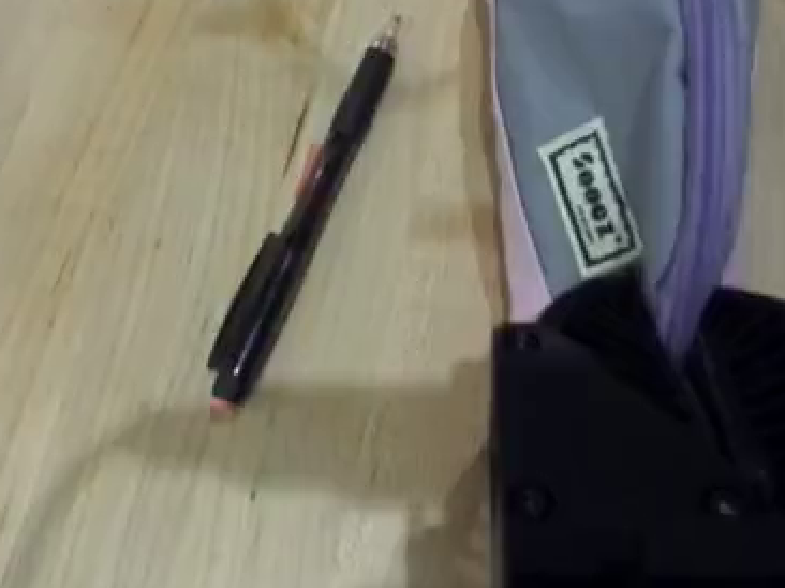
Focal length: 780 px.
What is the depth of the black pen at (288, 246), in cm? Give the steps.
Actual size ~ 14.6 cm
Edges: (217, 402), (393, 20)
Size in pixels = sqrt((393 - 217)**2 + (402 - 20)**2) = 421 px
Distance from the camera = focal length * actual size / size in pixels = 780 * 14.6 / 421 = 27.0 cm
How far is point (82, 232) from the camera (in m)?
0.253
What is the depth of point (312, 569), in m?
0.225
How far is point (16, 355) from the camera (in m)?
0.240
